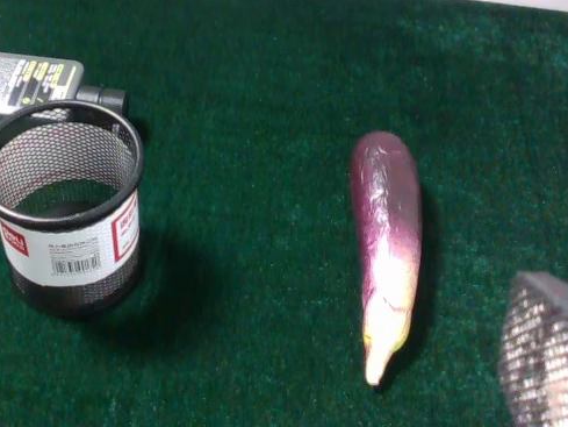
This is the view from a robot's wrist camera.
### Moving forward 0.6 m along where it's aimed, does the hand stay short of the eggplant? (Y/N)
N.

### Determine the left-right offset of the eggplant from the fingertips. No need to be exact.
Right: 0.11 m.

